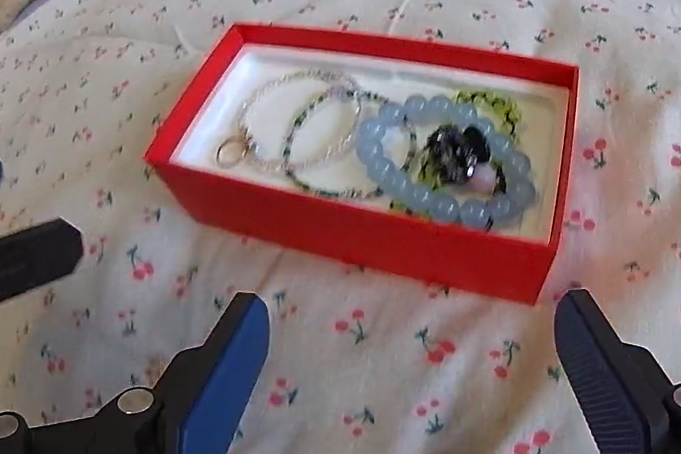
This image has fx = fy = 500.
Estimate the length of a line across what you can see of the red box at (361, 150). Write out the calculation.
True size ≈ 10.6 cm
Edge pixels: (339, 260), (386, 35)
Apparent size = √((386 - 339)² + (260 - 35)²) = 230 px
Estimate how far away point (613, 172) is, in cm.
23.4
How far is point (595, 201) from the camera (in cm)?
22.9
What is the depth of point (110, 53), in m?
0.329
